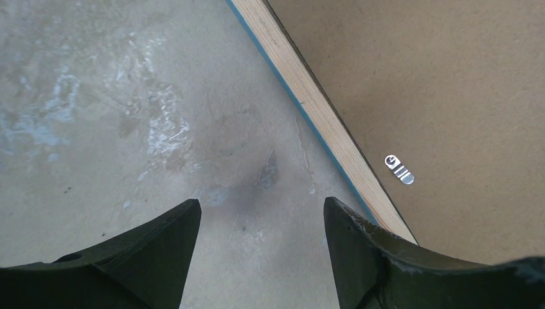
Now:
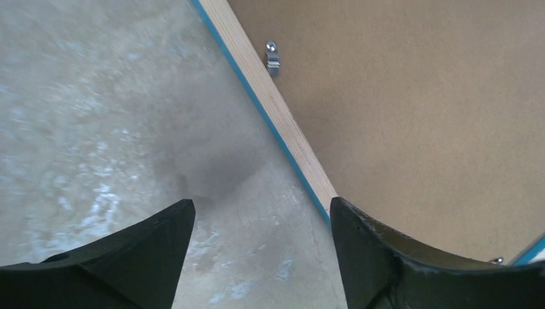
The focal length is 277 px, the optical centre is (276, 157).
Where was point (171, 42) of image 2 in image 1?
out of view
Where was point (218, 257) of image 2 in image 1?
[190, 156]
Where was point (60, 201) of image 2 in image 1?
[22, 80]
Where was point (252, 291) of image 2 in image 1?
[231, 199]
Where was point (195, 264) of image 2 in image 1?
[165, 162]
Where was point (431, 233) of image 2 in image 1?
[456, 144]
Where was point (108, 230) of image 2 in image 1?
[72, 116]
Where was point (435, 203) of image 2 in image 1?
[461, 104]
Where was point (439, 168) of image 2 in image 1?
[467, 58]
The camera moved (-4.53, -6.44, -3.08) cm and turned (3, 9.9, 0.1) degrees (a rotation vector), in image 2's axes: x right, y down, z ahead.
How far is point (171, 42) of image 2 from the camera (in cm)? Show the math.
In image 1: out of view, so can't triangulate
Depth by eye ≈ 17.0 cm
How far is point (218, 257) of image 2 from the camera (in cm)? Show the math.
In image 1: (190, 156)
Lens distortion: small
With the camera's turn undone = (190, 156) rotated by (-3, -9.9, -0.1) degrees = (134, 171)
Shift in y = 171 - 257 = -86 px
Pixels from centre = 171 - 157 = 14 px
Depth = (focal length · move down - pixels from centre · move ahead) / shift = (277 · (-6.44) - 14 · (-3.08)) / (-86) = (-1783.88 - (-43.12)) / (-86) = -1740.76 / (-86) = 20.2 cm
